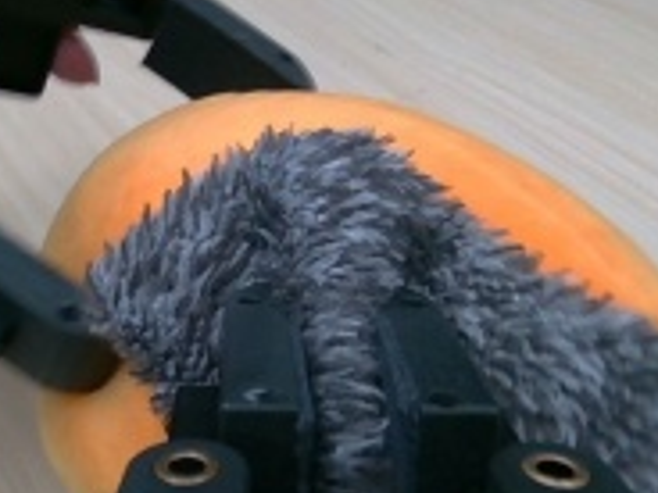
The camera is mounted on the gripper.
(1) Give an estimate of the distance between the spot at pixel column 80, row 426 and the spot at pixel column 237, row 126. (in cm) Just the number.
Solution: 6.8
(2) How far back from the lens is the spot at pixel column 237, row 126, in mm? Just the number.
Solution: 158
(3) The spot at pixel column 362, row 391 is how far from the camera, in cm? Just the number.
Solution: 8.8
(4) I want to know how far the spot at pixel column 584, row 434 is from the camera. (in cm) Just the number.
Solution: 9.7
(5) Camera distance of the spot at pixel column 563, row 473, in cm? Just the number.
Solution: 7.0
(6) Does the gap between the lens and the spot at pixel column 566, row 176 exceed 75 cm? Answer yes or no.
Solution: No
